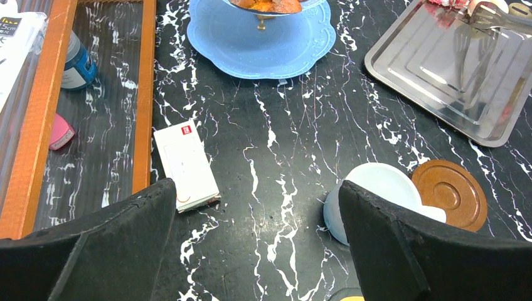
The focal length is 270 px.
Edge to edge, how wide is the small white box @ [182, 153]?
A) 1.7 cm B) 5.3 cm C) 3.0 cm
B) 5.3 cm
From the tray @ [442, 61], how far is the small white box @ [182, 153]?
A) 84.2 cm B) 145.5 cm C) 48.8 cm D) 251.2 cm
C) 48.8 cm
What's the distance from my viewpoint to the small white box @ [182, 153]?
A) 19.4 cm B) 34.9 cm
B) 34.9 cm
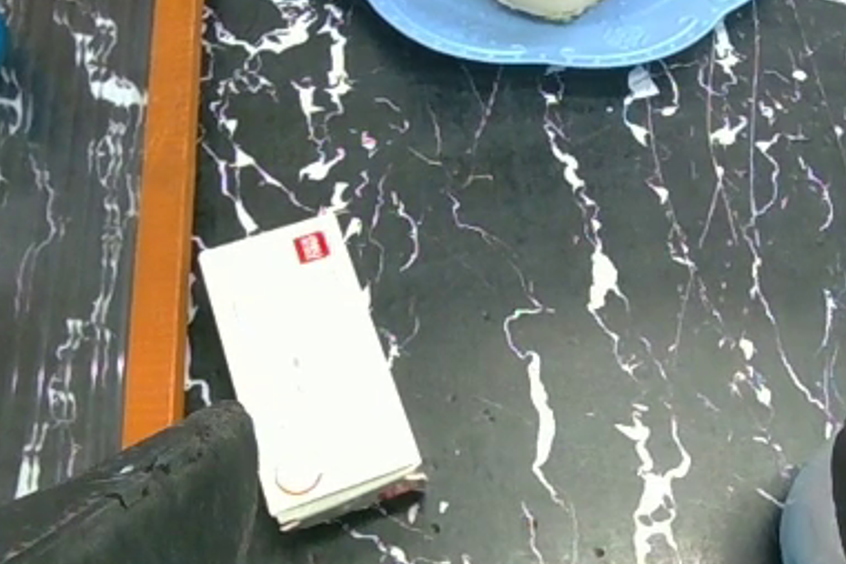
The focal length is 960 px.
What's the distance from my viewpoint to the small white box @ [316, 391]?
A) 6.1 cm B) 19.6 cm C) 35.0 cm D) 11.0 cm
C) 35.0 cm
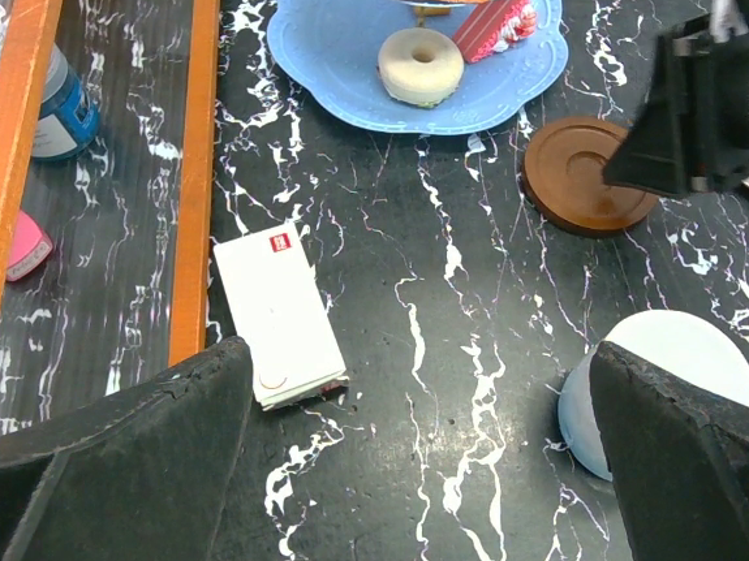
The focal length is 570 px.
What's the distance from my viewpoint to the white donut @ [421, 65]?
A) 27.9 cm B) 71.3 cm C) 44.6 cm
C) 44.6 cm
